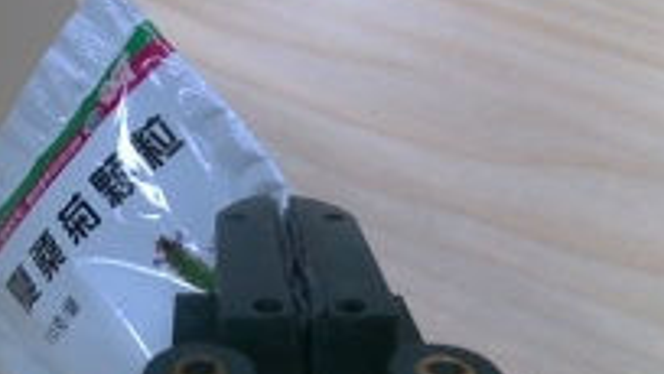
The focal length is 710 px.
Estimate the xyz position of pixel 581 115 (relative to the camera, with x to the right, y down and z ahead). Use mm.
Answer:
(55, -16, 171)

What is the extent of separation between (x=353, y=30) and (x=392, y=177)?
0.157 ft

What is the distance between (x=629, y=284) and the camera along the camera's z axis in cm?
14.6

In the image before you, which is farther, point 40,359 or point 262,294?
point 40,359

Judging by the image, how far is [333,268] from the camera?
8.9 cm

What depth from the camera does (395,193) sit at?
15.9 cm

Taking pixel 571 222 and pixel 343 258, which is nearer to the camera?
pixel 343 258

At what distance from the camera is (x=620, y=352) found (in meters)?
0.138

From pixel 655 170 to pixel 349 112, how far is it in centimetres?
6.6

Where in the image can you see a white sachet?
[89,235]

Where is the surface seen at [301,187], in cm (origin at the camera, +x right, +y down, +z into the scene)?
(-0.8, 0.0, 16.1)

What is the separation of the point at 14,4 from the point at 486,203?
109mm

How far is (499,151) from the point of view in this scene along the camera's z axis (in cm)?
16.6

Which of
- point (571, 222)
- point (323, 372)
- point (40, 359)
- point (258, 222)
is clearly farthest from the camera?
point (571, 222)

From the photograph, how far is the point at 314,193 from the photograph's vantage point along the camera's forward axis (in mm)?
160

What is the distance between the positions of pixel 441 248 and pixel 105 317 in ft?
0.233

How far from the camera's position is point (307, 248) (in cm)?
9.4

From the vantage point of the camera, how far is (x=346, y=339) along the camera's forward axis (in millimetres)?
79
